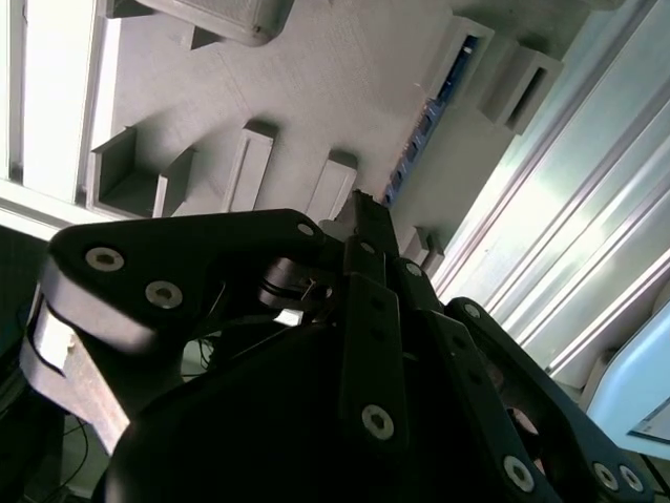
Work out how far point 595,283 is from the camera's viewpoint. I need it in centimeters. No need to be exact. From the lens, point 595,283 is about 28 cm away.
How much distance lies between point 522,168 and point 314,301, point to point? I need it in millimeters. The estimated distance from point 314,301 to point 522,168 is 181 mm.
